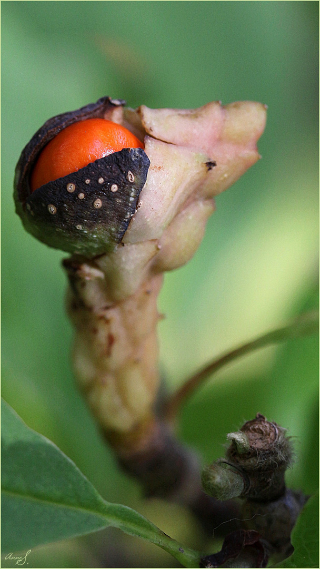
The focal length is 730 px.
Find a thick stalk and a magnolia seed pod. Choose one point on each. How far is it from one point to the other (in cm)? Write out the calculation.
Thick stalk: pixel (132, 385), depth ≈ 6.9 cm
Magnolia seed pod: pixel (80, 191), depth ≈ 5.4 cm
Difference in the image plane ≈ 1.7 cm
Depth difference = 6.9 - 5.4 = 1.5 cm
Total distance = sqrt(difference in the image plane^2 + depth difference^2) = sqrt(1.7^2 + 1.5^2) = 2.3 cm
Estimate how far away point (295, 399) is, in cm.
8.7
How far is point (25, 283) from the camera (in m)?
0.092
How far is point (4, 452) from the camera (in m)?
0.054
